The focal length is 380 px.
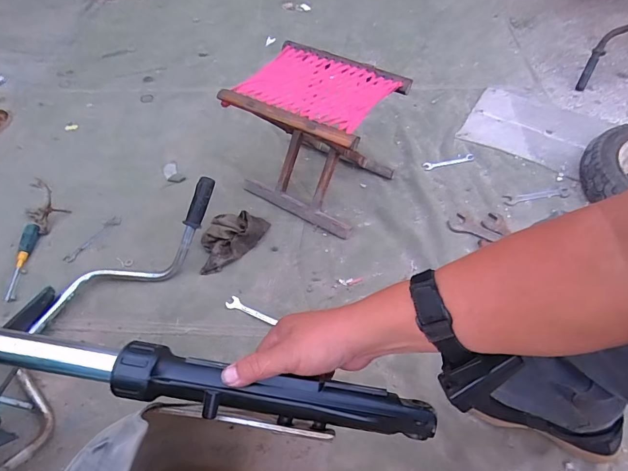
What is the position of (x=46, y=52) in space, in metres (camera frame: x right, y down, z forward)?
(-1.076, -0.737, 1.557)

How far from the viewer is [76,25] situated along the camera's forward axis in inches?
66.06

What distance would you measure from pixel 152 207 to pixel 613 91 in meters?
1.37

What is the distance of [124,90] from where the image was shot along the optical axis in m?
1.34

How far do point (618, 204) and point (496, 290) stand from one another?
3.71 inches

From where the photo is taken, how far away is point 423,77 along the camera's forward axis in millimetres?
1291

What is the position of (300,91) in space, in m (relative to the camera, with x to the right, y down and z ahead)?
(-0.027, -0.294, 0.783)

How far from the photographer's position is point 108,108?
128.4 centimetres

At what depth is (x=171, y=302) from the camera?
0.84 metres

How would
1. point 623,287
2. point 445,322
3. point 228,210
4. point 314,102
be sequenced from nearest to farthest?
point 623,287 → point 445,322 → point 314,102 → point 228,210

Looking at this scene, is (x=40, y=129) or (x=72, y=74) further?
(x=72, y=74)

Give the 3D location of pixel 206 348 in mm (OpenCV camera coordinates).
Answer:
(-212, 223, 763)

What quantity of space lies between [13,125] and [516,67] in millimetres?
1626

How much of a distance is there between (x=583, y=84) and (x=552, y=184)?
1.428 ft

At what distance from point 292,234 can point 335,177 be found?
0.21 meters

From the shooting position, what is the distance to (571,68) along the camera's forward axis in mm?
1213

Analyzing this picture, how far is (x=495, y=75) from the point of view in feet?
3.98

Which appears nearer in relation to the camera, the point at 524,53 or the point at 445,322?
the point at 445,322

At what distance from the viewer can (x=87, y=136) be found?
1198mm

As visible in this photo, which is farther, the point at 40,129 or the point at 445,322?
the point at 40,129

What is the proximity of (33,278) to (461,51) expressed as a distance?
4.636ft

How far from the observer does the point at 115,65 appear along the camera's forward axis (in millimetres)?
1440

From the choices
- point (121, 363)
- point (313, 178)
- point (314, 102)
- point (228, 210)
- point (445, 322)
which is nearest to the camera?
point (445, 322)
